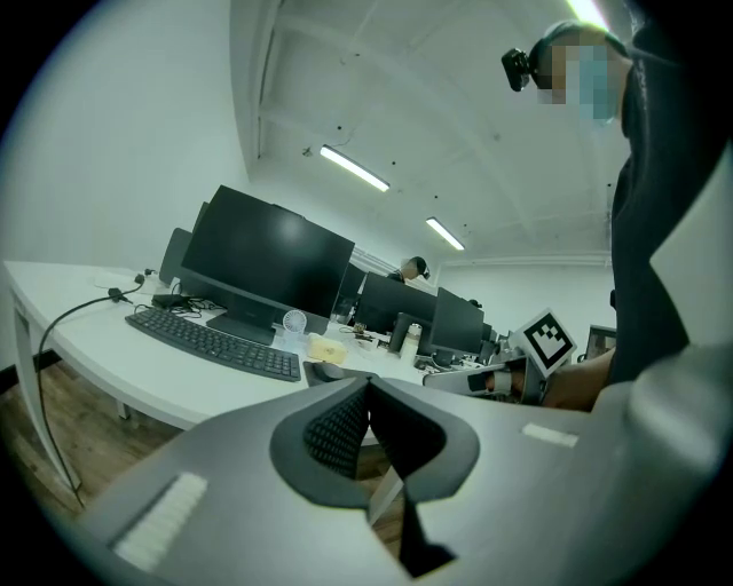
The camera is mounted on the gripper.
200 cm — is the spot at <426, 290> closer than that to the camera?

No.

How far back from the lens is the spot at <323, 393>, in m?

About 0.081 m.

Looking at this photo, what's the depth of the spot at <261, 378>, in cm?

About 29.5 cm.

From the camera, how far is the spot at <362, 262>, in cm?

About 375.5 cm.

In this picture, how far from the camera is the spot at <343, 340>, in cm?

About 88.8 cm.

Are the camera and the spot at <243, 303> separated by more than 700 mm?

No.

